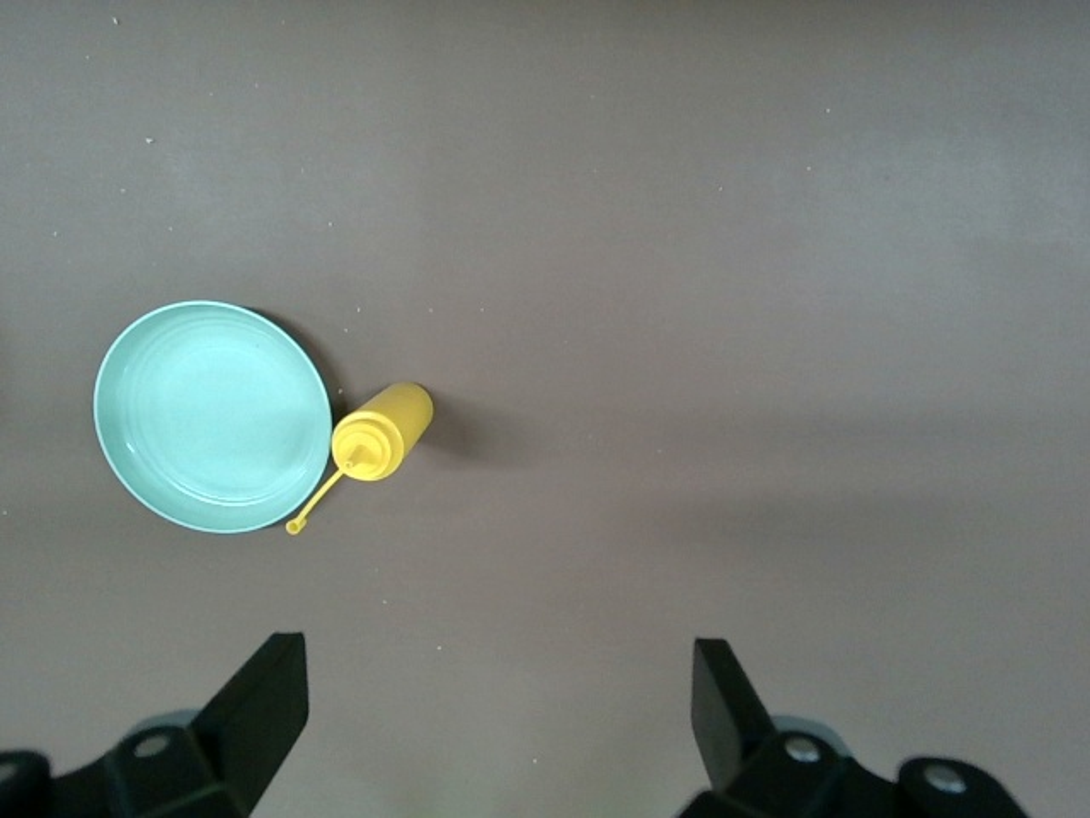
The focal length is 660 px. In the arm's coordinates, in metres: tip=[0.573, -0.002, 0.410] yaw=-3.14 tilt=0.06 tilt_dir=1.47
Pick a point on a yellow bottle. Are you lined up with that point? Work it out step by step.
Yellow bottle: pixel (380, 433)
Where the gripper would land: (534, 399)
Offset right in the image ≈ -0.097 m
Offset up in the image ≈ 0.001 m
Image right, in the arm's axes = (cos(yaw), sin(yaw)) = (cos(-3.14), sin(-3.14)) = (-1.000, -0.002)
Image up, in the arm's axes = (-sin(yaw), cos(yaw)) = (0.002, -1.000)
Move = offset right × image right + offset up × image up = -0.097 × (-1.000, -0.002) + 0.001 × (0.002, -1.000) = (0.097, -0.001) m
New position = tip + move = (0.573, -0.002) + (0.097, -0.001) = (0.670, -0.003) m
Length of the move = √(0.097² + (-0.001)²) = 0.097 m
Lined up (within 0.02 m)? 0.097 ≥ 0.02, so no
